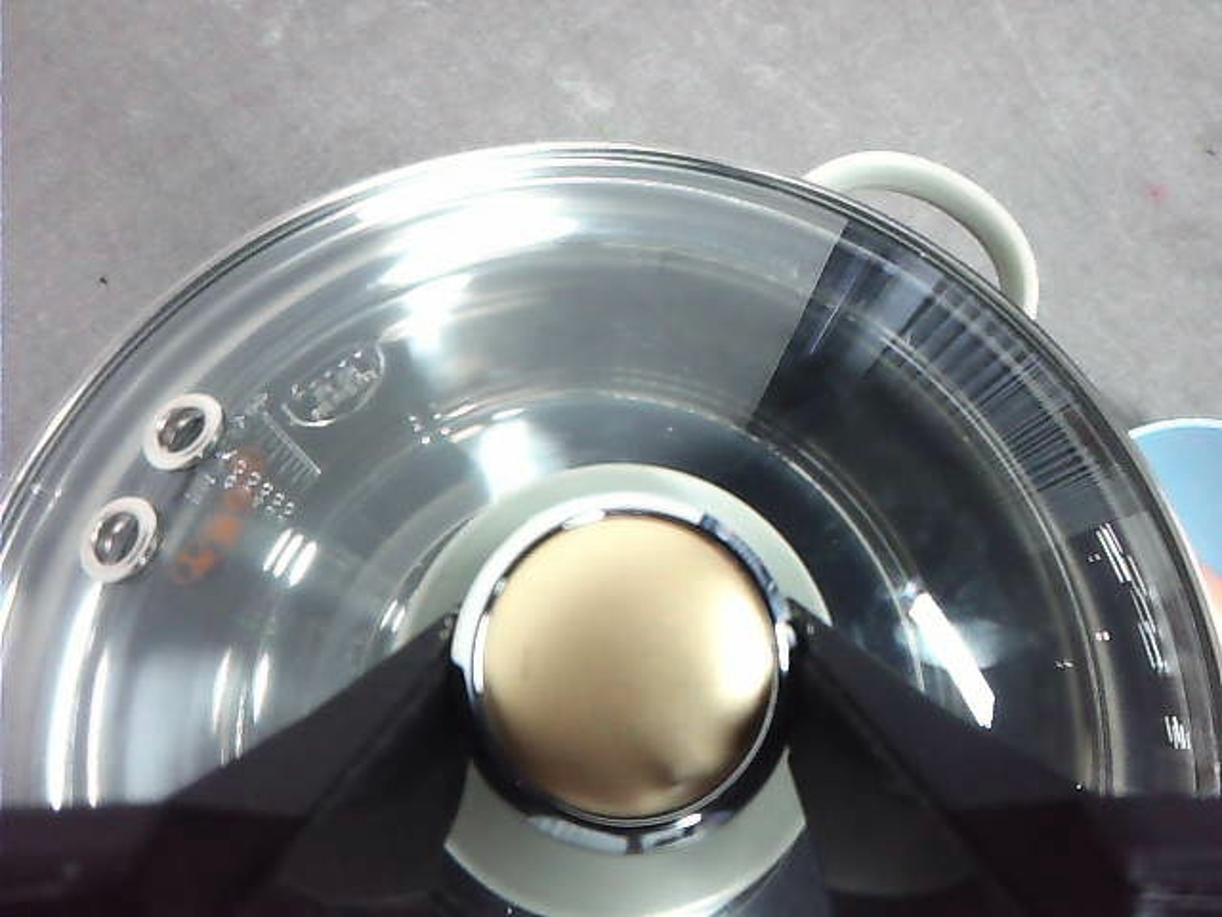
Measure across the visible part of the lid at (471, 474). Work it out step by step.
Real size ≈ 22.8 cm
Edges: (18, 480), (1137, 467)
Size in the image = sqrt((1137 - 18)^2 + (480 - 467)^2) = 1119 px
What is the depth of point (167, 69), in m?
0.368
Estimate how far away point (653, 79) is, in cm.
37.5
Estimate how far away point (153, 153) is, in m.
0.356
